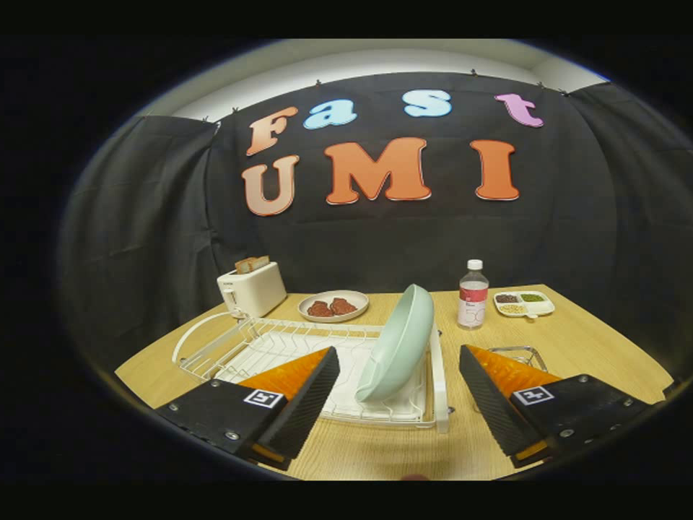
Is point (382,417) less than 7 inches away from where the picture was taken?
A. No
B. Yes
A
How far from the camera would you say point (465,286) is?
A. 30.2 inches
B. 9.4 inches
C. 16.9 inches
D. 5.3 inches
C
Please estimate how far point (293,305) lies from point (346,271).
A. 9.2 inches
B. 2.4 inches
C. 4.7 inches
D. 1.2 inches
A
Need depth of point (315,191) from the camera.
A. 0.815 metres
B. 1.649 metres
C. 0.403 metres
A
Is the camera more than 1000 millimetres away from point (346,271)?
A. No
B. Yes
A
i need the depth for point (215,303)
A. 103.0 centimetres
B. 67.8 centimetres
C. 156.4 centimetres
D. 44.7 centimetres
A
